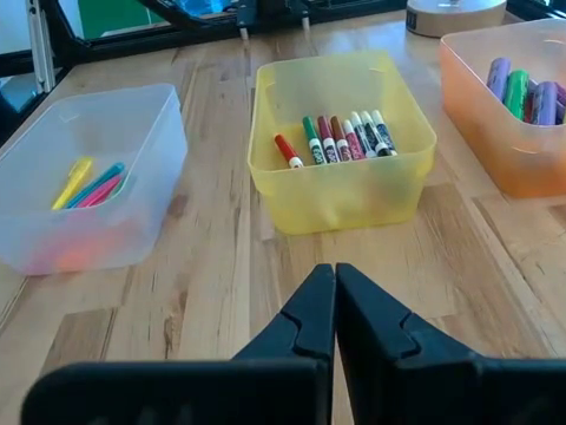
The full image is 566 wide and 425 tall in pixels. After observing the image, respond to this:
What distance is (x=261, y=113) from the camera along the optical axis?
13.56 inches

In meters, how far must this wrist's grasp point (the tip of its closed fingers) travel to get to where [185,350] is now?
0.162

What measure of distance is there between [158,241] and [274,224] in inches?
3.72

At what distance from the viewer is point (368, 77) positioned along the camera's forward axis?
0.379 meters

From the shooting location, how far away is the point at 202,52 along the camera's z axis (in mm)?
640

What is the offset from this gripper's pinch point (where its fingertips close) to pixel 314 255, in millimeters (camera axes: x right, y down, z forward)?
(8, 12, 167)

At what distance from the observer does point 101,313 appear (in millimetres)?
267

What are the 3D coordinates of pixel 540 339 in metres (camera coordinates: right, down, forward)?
(0.144, 0.071, 0.205)

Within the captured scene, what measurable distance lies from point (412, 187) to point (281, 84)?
0.195 m

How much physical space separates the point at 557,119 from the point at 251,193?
0.868 ft

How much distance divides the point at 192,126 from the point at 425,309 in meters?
0.333

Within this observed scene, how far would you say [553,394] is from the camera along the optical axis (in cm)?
3.4

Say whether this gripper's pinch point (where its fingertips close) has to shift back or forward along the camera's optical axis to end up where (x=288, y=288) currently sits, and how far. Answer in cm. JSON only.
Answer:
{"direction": "forward", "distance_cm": 15.0}

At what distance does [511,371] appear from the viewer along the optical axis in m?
0.034

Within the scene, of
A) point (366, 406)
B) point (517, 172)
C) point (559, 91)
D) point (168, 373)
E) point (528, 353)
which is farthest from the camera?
point (559, 91)

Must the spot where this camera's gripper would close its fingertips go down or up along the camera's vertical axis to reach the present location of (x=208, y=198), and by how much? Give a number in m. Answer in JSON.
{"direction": "up", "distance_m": 0.031}

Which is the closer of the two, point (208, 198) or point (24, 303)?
point (24, 303)

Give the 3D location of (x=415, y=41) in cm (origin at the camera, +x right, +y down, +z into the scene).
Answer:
(19.2, -24.6, 54.2)

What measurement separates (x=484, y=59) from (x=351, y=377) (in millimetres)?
402

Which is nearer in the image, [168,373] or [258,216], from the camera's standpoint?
[168,373]

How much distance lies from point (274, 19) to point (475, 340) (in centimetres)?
61.6

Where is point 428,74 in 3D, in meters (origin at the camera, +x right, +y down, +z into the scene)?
(0.178, -0.168, 0.457)

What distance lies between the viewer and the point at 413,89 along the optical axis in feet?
1.438

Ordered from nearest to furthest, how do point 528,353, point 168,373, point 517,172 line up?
point 168,373 → point 528,353 → point 517,172

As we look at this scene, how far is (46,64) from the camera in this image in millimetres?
625

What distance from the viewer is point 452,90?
0.358 m
